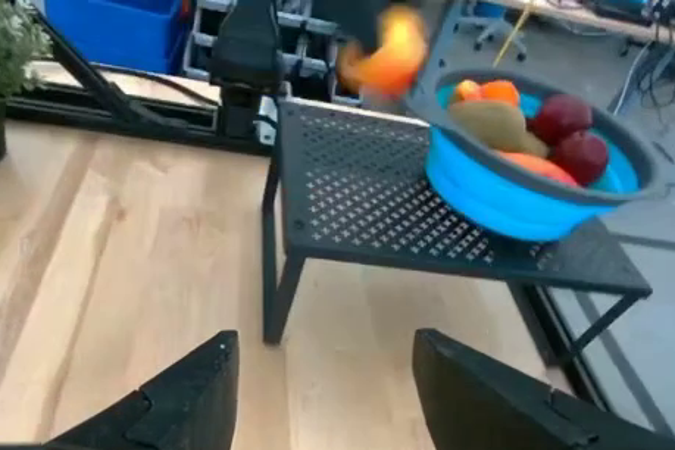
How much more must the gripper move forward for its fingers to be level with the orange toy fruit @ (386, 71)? 102mm from the fingertips.
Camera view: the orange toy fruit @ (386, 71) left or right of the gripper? Confirmed: right.
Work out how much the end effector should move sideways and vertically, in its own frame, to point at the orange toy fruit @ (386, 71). Go 31mm to the right and 62mm up.
